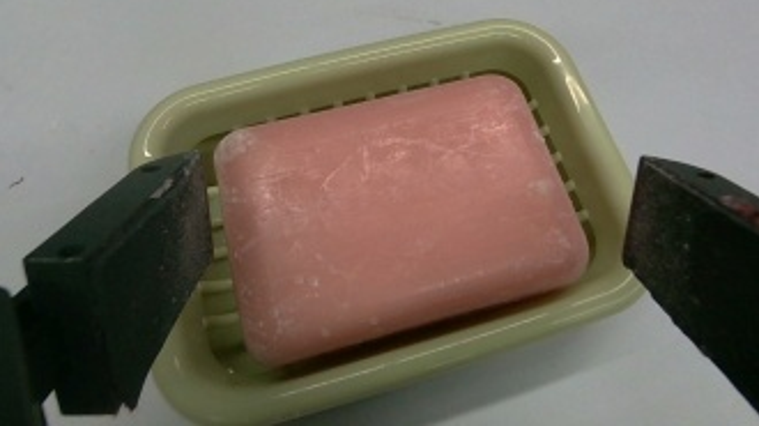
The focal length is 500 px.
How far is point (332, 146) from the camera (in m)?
0.11
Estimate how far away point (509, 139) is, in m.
0.11
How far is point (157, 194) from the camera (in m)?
0.08
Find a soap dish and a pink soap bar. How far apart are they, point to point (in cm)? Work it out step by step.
Soap dish: pixel (224, 390), depth ≈ 10.5 cm
Pink soap bar: pixel (399, 219), depth ≈ 10.8 cm
Difference across the image ≈ 5.1 cm
Depth difference = 10.8 − 10.5 = 0.3 cm
Distance = √(difference across the image² + depth difference²) = √(5.1² + 0.3²) = 5.1 cm
